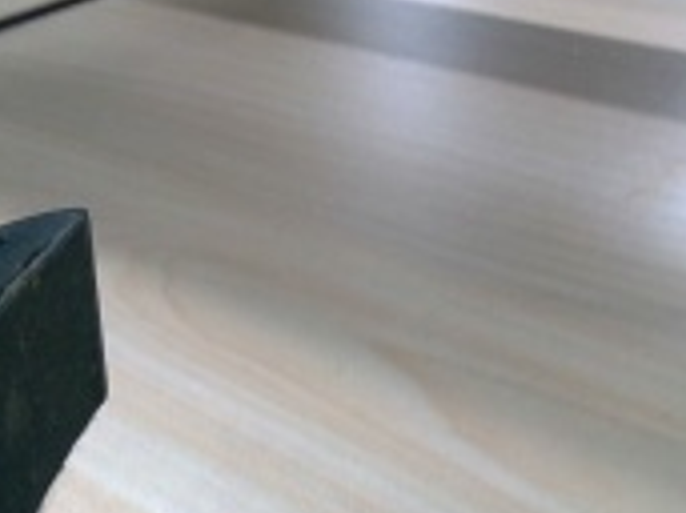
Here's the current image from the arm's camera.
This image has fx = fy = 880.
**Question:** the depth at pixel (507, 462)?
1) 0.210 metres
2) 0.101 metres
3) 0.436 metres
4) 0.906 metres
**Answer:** 1)

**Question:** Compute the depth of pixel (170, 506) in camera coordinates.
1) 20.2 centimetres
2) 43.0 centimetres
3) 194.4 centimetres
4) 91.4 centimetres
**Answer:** 1)

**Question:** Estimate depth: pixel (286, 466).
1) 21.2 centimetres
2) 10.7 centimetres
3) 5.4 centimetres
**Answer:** 1)

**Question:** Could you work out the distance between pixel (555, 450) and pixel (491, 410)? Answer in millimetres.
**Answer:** 19 millimetres

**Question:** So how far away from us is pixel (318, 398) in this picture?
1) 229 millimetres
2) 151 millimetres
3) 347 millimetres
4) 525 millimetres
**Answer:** 1)

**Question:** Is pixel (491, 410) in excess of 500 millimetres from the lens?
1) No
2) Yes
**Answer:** 1)

